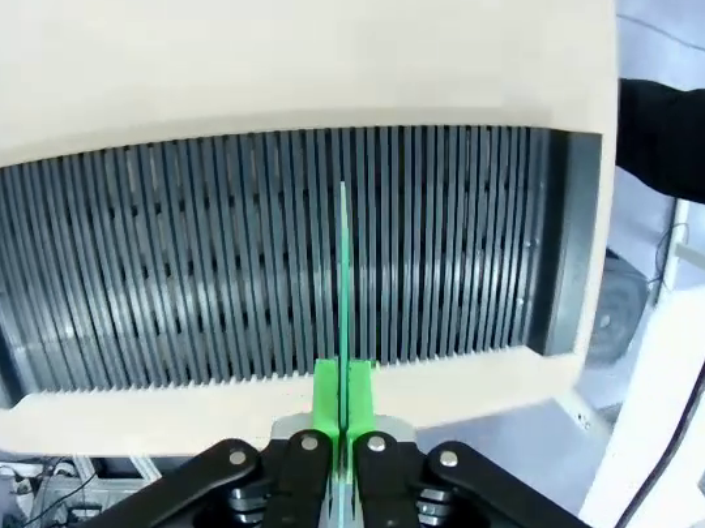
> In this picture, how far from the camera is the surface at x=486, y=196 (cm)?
The camera is separated from the surface at x=486, y=196 by 32 centimetres.
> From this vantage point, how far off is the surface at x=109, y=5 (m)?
The distance between the lens and the surface at x=109, y=5 is 0.24 metres.
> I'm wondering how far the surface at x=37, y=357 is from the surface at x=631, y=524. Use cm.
The actual distance between the surface at x=631, y=524 and the surface at x=37, y=357 is close to 88 centimetres.
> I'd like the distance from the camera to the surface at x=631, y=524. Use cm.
The camera is separated from the surface at x=631, y=524 by 62 centimetres.
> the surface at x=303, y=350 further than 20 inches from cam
nope
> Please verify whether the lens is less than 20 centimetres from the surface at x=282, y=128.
nope
